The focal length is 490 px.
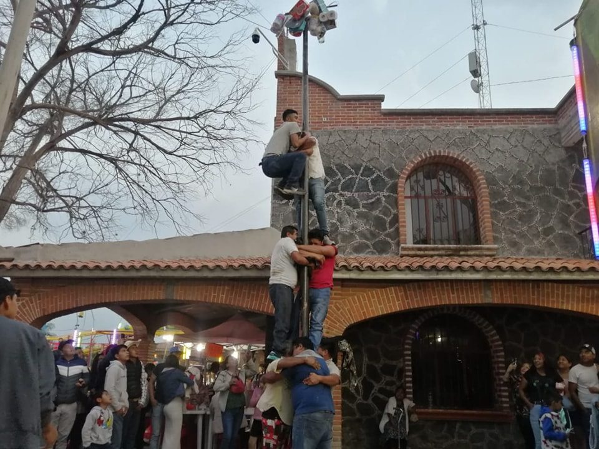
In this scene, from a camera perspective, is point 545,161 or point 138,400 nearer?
point 138,400

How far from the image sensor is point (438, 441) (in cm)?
933

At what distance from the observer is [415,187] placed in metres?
11.6

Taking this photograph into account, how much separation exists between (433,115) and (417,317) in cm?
506

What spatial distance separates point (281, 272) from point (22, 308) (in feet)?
20.3

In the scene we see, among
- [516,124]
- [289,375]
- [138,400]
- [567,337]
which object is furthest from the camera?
[516,124]

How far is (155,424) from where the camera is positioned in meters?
7.72

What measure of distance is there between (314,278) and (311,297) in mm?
220

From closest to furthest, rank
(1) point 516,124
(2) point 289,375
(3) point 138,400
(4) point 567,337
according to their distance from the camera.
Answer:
(2) point 289,375
(3) point 138,400
(4) point 567,337
(1) point 516,124

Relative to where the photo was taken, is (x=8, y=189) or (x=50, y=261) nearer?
(x=50, y=261)

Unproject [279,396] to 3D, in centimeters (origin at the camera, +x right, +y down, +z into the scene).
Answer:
(-18, 155, 443)

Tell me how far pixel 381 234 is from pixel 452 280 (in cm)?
305

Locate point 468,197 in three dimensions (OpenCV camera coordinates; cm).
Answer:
(398, -62, 1150)

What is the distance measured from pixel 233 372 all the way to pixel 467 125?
805 cm

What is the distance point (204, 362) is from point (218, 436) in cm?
744

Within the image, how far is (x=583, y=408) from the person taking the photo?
709 cm

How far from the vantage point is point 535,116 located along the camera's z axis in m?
12.0

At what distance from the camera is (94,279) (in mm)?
8812

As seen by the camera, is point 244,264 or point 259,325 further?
point 259,325

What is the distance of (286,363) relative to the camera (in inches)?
166

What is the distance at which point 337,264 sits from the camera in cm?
803

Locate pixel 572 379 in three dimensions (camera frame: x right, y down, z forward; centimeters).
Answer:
(404, 229, 724)

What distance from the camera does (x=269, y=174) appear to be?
5.79 meters
